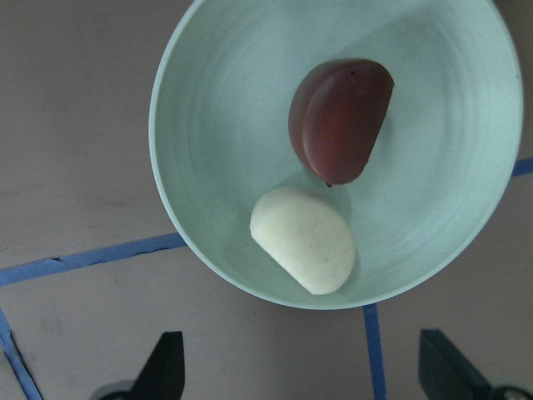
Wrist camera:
Input: Which sits further from the lens, the dark reddish-brown bun @ (337,119) or the pale green plate @ (217,125)?
Output: Looking at the pale green plate @ (217,125) and the dark reddish-brown bun @ (337,119), the one further back is the pale green plate.
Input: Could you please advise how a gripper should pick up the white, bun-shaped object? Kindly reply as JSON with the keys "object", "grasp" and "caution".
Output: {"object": "white bun-shaped object", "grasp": "close gently on two opposite sides and lift straight up", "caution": "use light force in case it is soft, and avoid bumping the dark reddish-brown item nearby"}
Input: How much is the distance from the pale green plate @ (217,125) to the dark reddish-brown bun @ (337,119)?
Output: Measured point to point, the pale green plate @ (217,125) and the dark reddish-brown bun @ (337,119) are 69 mm apart.
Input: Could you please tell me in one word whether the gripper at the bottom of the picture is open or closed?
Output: Open
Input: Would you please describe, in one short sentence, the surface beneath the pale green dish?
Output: It is a plain greyish-brown surface marked with strips of blue tape.
Input: Give me the width of the cream-white bun @ (304,238), please.
Output: The estimated width of the cream-white bun @ (304,238) is 42 mm.
Input: Width across the dark reddish-brown bun @ (337,119), please.
Output: To grasp the dark reddish-brown bun @ (337,119), the gripper must open about 46 mm.
